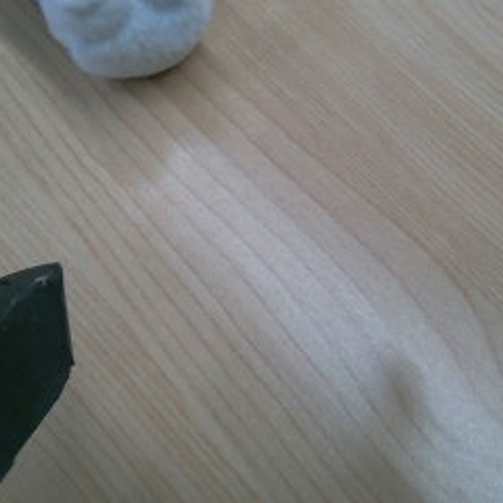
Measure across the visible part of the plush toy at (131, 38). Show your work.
Physical size ≈ 4.6 cm
Edge pixels: (57, 38), (200, 38)
Apparent size = 200 - 57 = 143 px
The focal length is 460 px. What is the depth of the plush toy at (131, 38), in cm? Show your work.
Distance from the camera = focal length · physical size / apparent size = 460 · 4.6 / 143 = 14.8 cm
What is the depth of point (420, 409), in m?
0.126
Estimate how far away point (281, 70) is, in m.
0.172
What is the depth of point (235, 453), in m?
0.123
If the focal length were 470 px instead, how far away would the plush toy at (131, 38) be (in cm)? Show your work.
Distance from the camera = focal length · physical size / apparent size = 470 · 4.6 / 143 = 15.1 cm
